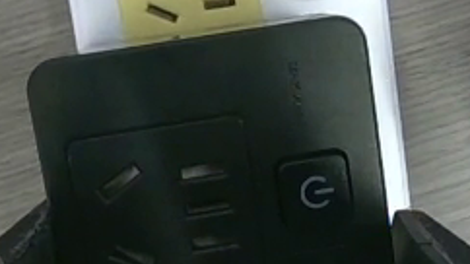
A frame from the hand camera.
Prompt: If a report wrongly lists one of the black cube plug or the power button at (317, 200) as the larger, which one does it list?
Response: The power button

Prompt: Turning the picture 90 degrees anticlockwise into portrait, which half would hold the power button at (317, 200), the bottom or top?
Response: Top

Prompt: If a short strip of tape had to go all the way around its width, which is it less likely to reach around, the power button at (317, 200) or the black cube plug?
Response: The black cube plug

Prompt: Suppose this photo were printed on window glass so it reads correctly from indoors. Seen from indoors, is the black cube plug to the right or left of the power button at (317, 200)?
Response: Left

